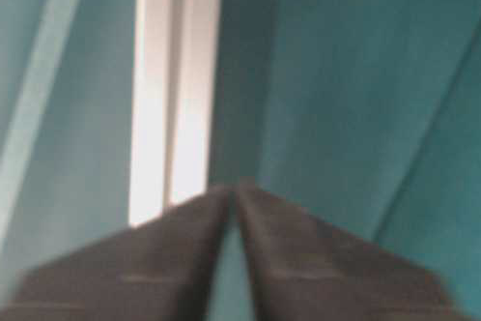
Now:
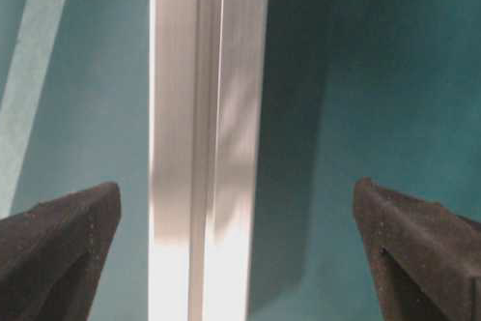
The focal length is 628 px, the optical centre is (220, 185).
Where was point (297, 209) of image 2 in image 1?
[250, 158]
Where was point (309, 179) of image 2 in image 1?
[259, 135]
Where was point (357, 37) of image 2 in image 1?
[297, 27]
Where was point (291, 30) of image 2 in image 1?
[247, 20]
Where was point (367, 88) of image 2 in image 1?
[304, 66]
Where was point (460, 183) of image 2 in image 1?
[375, 143]
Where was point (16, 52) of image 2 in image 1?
[41, 29]
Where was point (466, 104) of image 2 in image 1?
[380, 82]
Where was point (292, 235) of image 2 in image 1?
[246, 179]
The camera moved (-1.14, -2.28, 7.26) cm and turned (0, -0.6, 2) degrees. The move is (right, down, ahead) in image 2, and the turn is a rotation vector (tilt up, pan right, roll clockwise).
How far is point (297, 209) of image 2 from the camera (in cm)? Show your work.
Match in image 1: (250, 158)
Lens distortion: small
With the camera's turn undone = (250, 158) rotated by (0, 0.6, -2) degrees = (256, 157)
Shift in y = 157 - 209 = -52 px
Pixels from centre = 157 - 185 = -28 px
Depth = (focal length × move down - pixels from centre × move ahead) / shift = (628 × (-2.28) - (-28) × 7.26) / (-52) = (-1431.84 - (-203.28)) / (-52) = -1228.56 / (-52) = 23.6 cm
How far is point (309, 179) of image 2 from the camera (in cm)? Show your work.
Match in image 1: (259, 135)
Lens distortion: small
With the camera's turn undone = (259, 135) rotated by (0, 0.6, -2) degrees = (264, 134)
Shift in x = 264 - 309 = -45 px
Pixels from centre = 264 - 220 = 44 px
Depth = (focal length × move right - pixels from centre × move ahead) / shift = (628 × (-1.14) - 44 × 7.26) / (-45) = (-715.92 - 319.44) / (-45) = -1035.36 / (-45) = 23.0 cm
